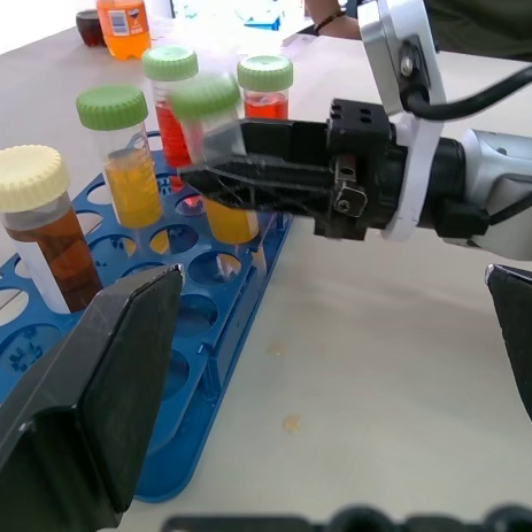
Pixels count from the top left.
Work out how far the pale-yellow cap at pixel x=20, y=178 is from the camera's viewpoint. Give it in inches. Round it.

7

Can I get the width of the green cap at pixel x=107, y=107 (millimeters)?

33

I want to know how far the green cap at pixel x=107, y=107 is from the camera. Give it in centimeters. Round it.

22

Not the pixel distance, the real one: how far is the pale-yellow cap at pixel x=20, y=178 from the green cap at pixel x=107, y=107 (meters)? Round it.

0.06

